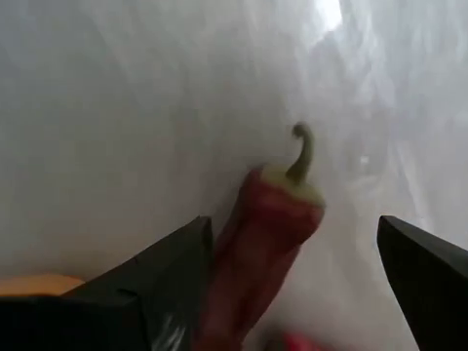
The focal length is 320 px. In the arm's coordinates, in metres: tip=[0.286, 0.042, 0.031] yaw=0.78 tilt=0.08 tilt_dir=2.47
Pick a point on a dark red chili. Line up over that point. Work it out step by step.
Dark red chili: pixel (261, 239)
Going straight down, the gripper lands at: (296, 224)
Gap right in the picture ≈ -0.013 m
Gap up in the picture ≈ -0.006 m
Picture right, in the arm's axes = (cos(yaw), sin(yaw)) = (cos(0.78), sin(0.78)) = (0.711, 0.703)
Picture up, in the arm's axes = (-sin(yaw), cos(yaw)) = (-0.703, 0.711)
Move = gap right * picture right + gap up * picture up = -0.013 * (0.711, 0.703) + (-0.006) * (-0.703, 0.711) = (-0.005, -0.013) m
Goal = tip + move = (0.286, 0.042) + (-0.005, -0.013) = (0.281, 0.029) m
Length of the move = sqrt((-0.005)^2 + (-0.013)^2) = 0.014 m
Lined up already (within 0.02 m)? 0.014 < 0.02, so yes
